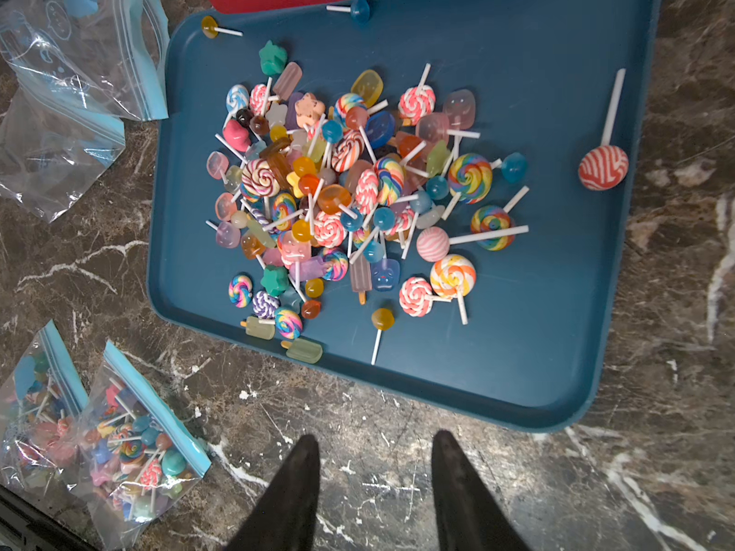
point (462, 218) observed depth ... 201 millimetres.
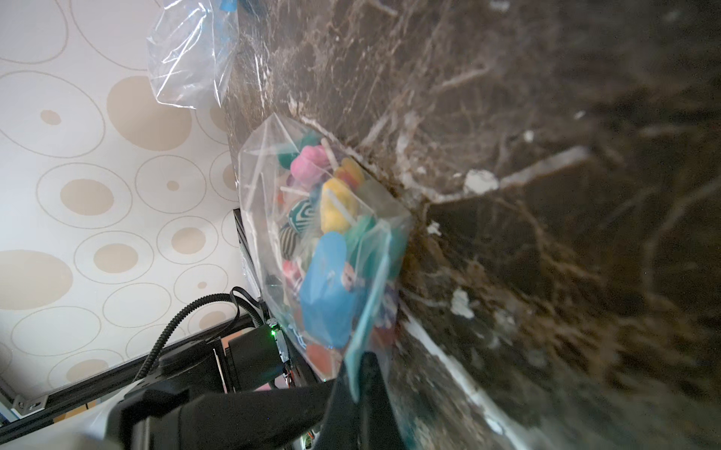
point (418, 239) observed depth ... 96 millimetres.
